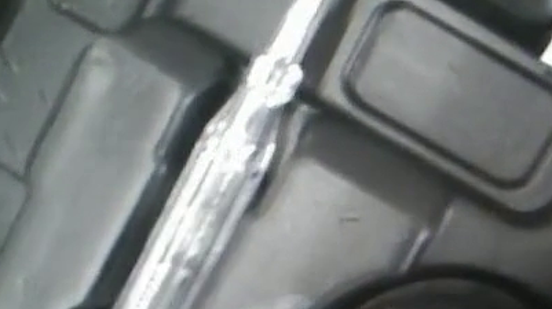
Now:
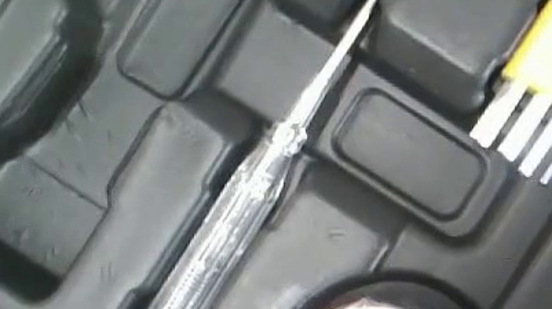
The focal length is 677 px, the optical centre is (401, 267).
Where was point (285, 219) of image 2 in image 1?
[277, 199]
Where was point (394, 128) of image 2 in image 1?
[430, 57]
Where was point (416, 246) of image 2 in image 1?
[469, 228]
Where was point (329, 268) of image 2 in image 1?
[343, 268]
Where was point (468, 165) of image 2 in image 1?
[541, 106]
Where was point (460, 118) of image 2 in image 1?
[526, 35]
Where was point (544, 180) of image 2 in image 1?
out of view
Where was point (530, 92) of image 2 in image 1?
out of view
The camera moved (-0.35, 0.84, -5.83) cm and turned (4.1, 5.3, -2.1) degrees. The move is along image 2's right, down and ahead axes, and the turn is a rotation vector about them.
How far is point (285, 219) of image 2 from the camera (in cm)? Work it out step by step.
Same point in image 1: (277, 199)
Lens distortion: small
Without the rotation = (277, 199) rotated by (-4.1, -5.3, 2.1) degrees = (213, 241)
Shift in x = 213 - 285 = -72 px
Pixels from centre = 213 - 401 = -188 px
Depth = (focal length · move right - pixels from centre · move ahead) / shift = (677 · (-0.35) - (-188) · (-5.83)) / (-72) = (-236.95 - 1096.04) / (-72) = -1332.99 / (-72) = 18.5 cm
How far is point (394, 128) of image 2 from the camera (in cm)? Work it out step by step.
Same point in image 1: (430, 57)
Lens distortion: small
Without the rotation = (430, 57) rotated by (-4.1, -5.3, 2.1) degrees = (374, 109)
Shift in x = 374 - 394 = -20 px
Pixels from centre = 374 - 401 = -27 px
Depth = (focal length · move right - pixels from centre · move ahead) / shift = (677 · (-0.35) - (-27) · (-5.83)) / (-20) = (-236.95 - 157.41) / (-20) = -394.36 / (-20) = 19.7 cm
